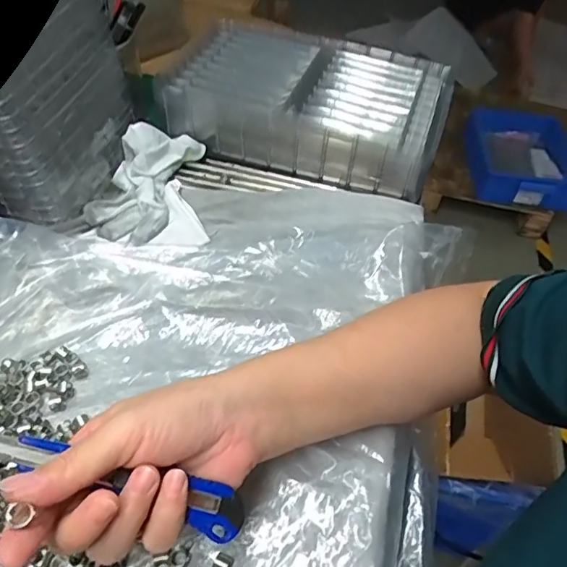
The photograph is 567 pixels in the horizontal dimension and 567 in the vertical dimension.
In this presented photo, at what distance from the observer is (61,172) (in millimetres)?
413

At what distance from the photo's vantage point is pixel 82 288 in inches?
15.63

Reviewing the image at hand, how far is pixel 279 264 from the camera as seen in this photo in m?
0.42

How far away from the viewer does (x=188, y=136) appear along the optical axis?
51.9 cm

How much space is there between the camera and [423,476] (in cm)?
34.2

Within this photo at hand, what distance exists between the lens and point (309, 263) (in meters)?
0.42

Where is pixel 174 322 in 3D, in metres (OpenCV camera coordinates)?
(-0.086, 0.031, 0.391)

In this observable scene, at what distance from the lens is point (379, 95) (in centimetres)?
51.9

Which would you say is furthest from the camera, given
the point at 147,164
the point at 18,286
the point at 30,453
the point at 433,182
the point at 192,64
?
the point at 433,182

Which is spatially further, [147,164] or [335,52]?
[335,52]

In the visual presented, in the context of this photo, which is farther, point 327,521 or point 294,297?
point 294,297

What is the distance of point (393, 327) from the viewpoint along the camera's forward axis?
0.33 meters

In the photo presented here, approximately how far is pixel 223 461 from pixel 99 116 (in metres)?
0.34

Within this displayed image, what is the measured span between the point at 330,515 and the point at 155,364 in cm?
16.4

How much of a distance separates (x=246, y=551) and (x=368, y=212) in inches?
11.92

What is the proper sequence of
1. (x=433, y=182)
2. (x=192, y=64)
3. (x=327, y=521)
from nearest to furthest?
(x=327, y=521) → (x=192, y=64) → (x=433, y=182)

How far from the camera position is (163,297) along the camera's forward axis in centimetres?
39.2

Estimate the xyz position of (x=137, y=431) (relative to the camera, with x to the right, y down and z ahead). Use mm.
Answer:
(-68, 69, 230)

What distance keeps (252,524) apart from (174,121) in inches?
15.99

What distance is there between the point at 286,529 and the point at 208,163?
1.211 feet

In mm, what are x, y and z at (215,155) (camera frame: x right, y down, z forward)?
(-73, -138, 532)

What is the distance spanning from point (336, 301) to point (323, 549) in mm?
182

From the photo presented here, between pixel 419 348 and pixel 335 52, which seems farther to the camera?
pixel 335 52
